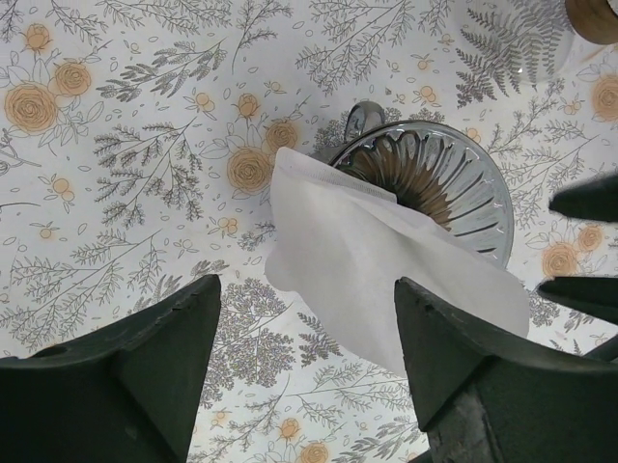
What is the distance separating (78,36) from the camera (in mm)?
303

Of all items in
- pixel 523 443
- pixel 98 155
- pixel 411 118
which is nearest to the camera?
pixel 523 443

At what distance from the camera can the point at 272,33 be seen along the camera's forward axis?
324mm

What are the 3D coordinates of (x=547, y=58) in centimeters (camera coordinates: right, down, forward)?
(23.0, -17.1, 36.1)

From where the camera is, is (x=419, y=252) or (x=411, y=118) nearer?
(x=419, y=252)

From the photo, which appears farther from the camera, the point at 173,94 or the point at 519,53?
the point at 519,53

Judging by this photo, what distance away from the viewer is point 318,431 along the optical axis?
1.206ft

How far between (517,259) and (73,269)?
16.40 inches

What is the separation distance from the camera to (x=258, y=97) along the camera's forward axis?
1.074 feet

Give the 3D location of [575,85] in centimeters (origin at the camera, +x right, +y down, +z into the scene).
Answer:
(26.2, -14.8, 36.8)

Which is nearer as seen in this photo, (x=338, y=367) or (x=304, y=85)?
(x=304, y=85)

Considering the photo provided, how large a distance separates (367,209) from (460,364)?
79mm

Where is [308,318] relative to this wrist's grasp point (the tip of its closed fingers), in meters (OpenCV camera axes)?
(0.000, 0.060, 0.205)

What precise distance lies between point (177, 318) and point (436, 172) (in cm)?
15.9

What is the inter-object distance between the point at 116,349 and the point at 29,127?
12.60 inches

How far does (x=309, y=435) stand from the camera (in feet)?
1.204

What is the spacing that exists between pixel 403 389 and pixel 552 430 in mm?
348

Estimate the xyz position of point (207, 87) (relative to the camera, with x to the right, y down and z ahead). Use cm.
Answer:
(-8.8, -12.7, 32.1)

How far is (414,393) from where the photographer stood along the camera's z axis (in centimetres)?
12.0

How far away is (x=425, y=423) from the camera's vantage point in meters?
0.109

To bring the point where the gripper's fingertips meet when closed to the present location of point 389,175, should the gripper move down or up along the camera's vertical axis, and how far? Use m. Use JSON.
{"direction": "up", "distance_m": 0.053}

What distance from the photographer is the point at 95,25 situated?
0.996 feet

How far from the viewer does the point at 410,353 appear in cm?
12.5

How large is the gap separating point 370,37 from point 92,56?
0.777 ft

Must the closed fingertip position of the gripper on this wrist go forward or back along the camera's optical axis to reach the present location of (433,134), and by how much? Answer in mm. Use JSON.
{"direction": "forward", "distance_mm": 37}

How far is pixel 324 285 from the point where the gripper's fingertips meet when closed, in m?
0.014

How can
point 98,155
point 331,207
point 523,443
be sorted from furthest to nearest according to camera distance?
point 98,155, point 331,207, point 523,443
